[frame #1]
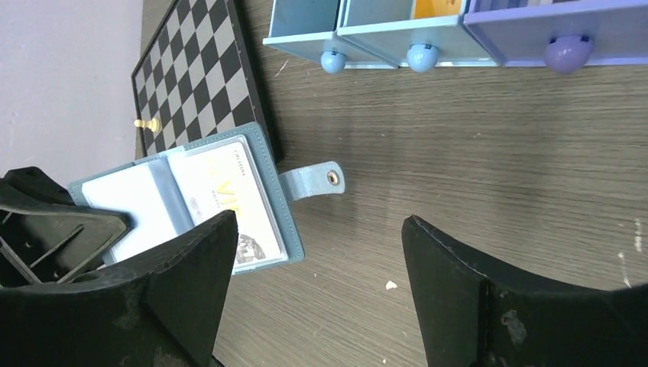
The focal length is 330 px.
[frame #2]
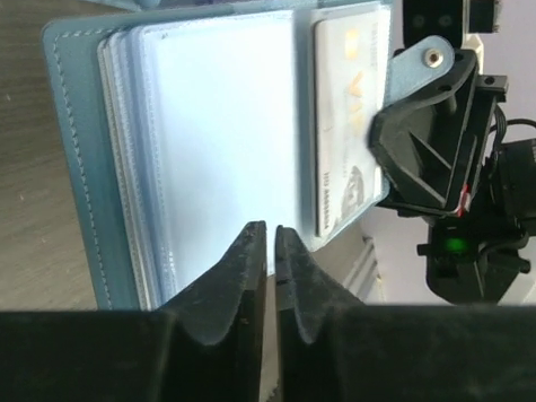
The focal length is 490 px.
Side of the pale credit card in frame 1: left.
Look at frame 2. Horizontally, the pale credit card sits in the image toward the right.
